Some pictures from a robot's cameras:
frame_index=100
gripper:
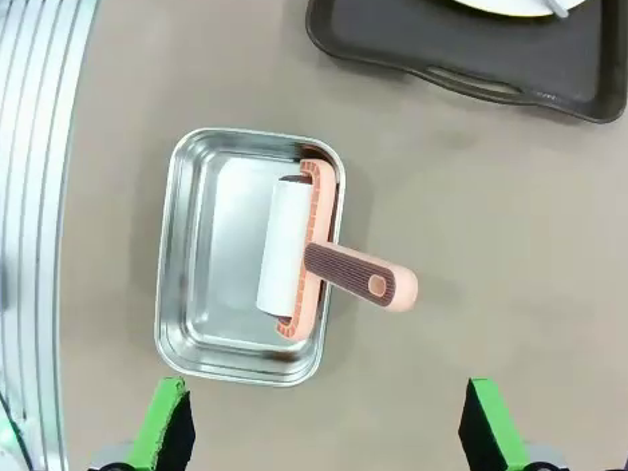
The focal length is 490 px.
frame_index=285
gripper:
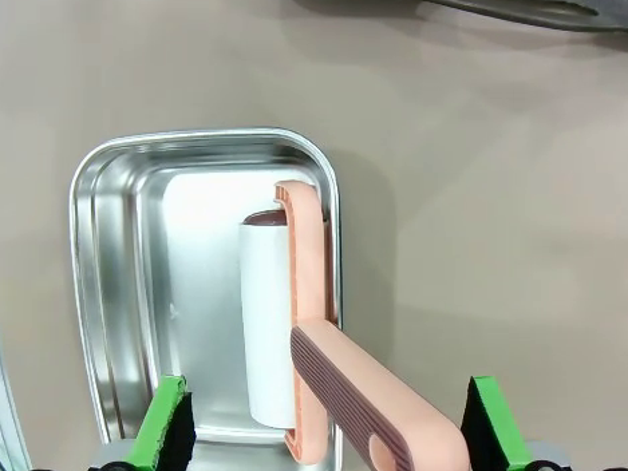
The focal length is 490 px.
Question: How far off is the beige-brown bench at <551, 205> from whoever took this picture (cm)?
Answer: 24.3

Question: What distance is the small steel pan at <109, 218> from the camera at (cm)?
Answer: 23.9

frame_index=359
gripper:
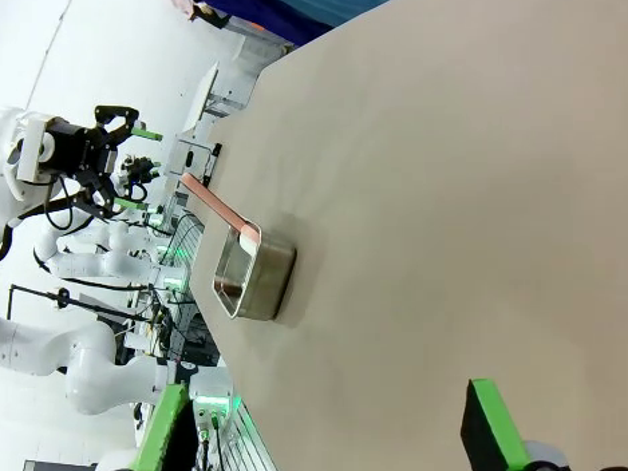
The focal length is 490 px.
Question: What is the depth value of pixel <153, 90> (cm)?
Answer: 487.8

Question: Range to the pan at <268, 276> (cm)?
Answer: 61.0

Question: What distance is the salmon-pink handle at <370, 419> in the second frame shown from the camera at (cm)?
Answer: 12.0

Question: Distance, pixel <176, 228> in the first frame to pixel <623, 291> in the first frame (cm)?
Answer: 40.5

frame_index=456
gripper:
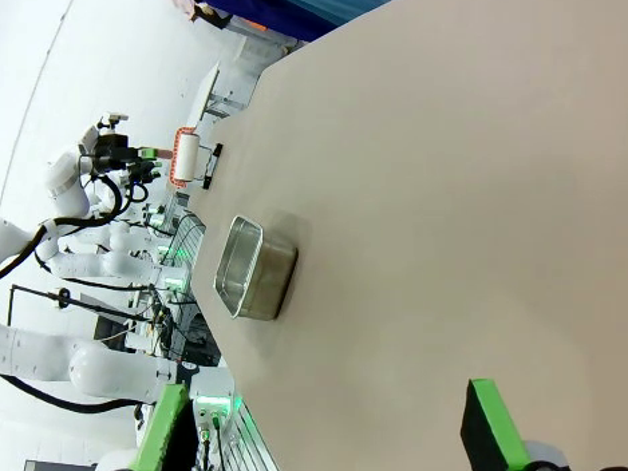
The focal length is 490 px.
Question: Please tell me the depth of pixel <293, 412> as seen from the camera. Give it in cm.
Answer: 51.3

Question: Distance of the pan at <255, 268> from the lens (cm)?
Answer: 59.9

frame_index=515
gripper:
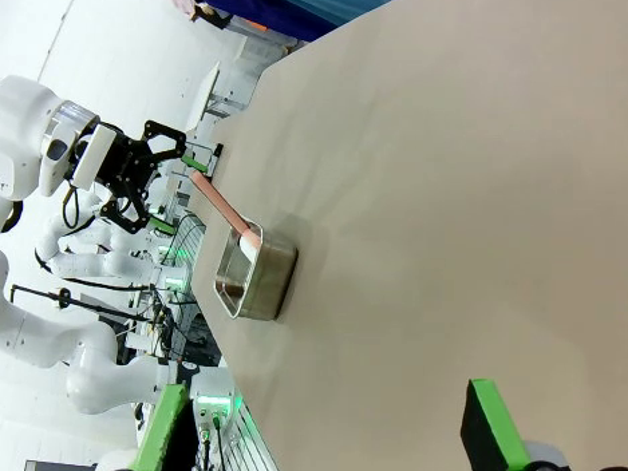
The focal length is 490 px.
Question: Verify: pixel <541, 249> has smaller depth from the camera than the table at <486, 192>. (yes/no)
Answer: yes

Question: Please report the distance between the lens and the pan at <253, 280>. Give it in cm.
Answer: 60.1

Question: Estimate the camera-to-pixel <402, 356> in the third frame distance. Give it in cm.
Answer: 37.6

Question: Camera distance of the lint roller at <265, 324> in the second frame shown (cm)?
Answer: 21.6

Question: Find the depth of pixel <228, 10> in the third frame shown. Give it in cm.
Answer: 231.1

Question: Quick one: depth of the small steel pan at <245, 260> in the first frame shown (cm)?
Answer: 40.0

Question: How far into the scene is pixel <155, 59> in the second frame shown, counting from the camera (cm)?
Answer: 25.7

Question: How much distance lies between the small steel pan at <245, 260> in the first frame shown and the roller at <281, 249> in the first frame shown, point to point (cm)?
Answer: 5.9

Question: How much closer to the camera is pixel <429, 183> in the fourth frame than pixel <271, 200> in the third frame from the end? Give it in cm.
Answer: 38.6

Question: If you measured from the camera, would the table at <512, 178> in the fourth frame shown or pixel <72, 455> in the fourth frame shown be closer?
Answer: table at <512, 178> in the fourth frame shown

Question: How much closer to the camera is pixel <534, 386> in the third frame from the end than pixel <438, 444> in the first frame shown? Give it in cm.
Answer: 15.4

